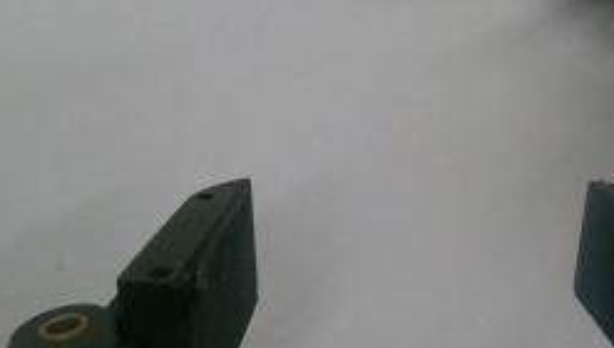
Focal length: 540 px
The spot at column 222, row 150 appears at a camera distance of 18.5 centimetres.
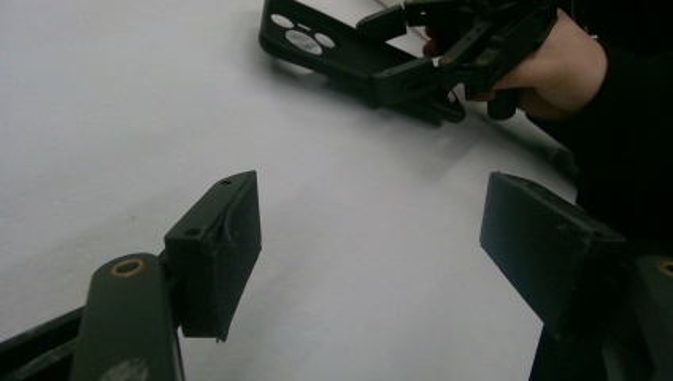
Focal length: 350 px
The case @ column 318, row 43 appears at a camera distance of 27.1 centimetres.
